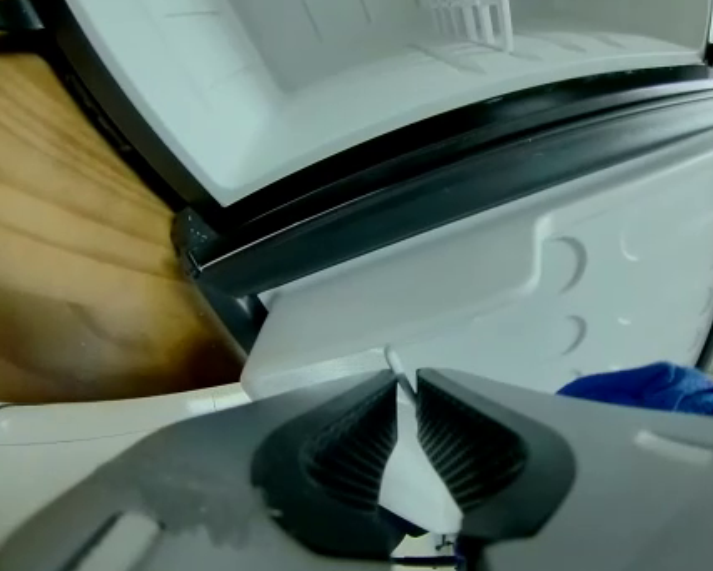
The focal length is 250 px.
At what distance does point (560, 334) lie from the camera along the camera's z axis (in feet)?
0.47

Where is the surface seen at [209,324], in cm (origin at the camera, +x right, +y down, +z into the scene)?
(-10.5, 3.0, 17.6)

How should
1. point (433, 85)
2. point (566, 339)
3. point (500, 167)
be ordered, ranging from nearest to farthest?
point (500, 167) < point (433, 85) < point (566, 339)

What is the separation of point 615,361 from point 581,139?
0.666 feet

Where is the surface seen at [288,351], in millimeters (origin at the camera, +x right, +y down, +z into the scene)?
(-29, 28, 109)

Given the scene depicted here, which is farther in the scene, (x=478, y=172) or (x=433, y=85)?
(x=433, y=85)

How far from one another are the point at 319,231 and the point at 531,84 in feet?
0.49

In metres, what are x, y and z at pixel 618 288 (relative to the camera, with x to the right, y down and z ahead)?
(0.177, 0.010, 0.120)

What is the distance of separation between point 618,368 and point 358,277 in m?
0.25

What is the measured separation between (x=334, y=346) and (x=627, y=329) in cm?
22.4

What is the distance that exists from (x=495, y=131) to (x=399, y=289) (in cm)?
8.5

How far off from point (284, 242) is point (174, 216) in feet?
0.34

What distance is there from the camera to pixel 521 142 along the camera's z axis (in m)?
0.09

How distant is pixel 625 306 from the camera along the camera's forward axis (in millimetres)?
126

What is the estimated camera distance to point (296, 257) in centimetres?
12.8

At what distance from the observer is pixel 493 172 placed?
92 mm

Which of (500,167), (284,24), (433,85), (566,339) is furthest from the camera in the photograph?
(284,24)

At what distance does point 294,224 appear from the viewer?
0.12 metres

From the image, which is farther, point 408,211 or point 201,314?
point 201,314

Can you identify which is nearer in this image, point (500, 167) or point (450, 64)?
point (500, 167)

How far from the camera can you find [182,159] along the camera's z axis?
13.2cm

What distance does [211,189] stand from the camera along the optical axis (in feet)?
0.49

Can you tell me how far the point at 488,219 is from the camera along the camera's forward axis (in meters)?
0.10
